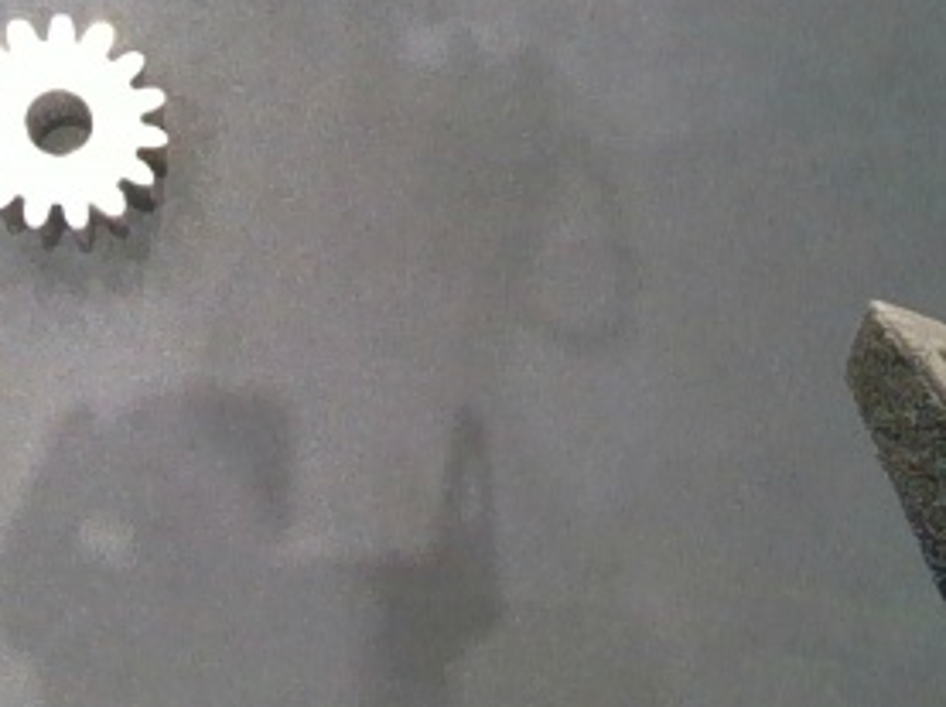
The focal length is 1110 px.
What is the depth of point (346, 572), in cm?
29.9
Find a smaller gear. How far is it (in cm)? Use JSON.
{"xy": [56, 131], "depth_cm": 27.9}
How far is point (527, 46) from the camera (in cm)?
30.5
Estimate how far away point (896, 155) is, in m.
0.321
